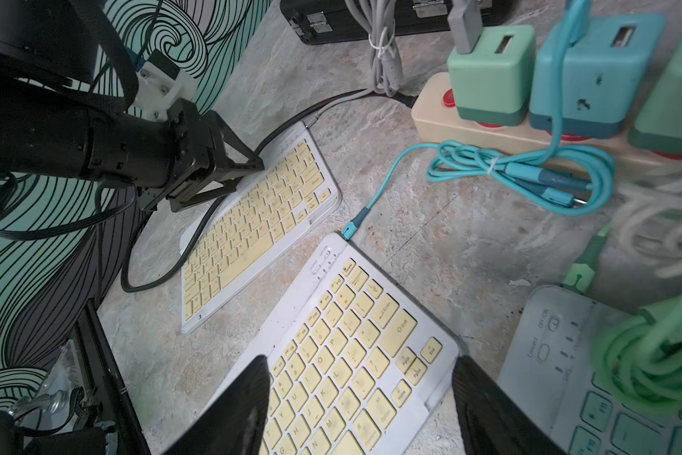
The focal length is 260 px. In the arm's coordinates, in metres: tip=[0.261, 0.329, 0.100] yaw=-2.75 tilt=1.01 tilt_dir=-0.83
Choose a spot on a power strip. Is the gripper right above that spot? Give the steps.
Power strip: at (430, 118)
Spot straight below the gripper: (426, 367)
Gap right in the image ≈ 0.030 m
Gap up in the image ≈ 0.167 m
Image right, in the arm's axes = (cos(yaw), sin(yaw)) = (cos(-2.75), sin(-2.75)) = (-0.924, -0.382)
Image up, in the arm's axes = (-sin(yaw), cos(yaw)) = (0.382, -0.924)
Move = gap right × image right + gap up × image up = 0.030 × (-0.924, -0.382) + 0.167 × (0.382, -0.924) = (0.036, -0.166) m
Target = tip + move = (0.261, 0.329) + (0.036, -0.166) = (0.297, 0.163) m
Distance to move = √(0.036² + (-0.166)²) = 0.170 m
Lined up (within 0.02 m)? 0.170 ≥ 0.02, so no
